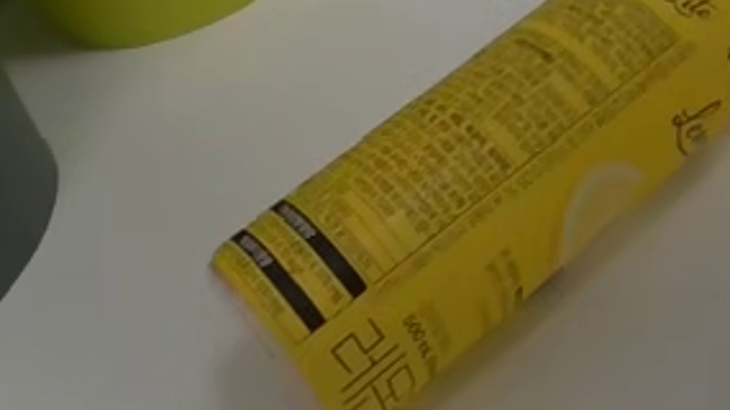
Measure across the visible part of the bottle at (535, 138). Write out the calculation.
Actual size ≈ 6.1 cm
Opposite edges: (473, 57), (606, 230)
Size in the image = √((606 - 473)² + (230 - 57)²) = 218 px
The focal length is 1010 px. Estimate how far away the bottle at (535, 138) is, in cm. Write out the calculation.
Depth = focal length × actual size / size in the image = 1010 × 6.1 / 218 = 28.3 cm
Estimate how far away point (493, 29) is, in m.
0.394
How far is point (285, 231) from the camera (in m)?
0.258
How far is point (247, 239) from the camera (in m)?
0.262
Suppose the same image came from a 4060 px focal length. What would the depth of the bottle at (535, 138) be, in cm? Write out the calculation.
Depth = focal length × actual size / size in the image = 4060 × 6.1 / 218 = 113.6 cm
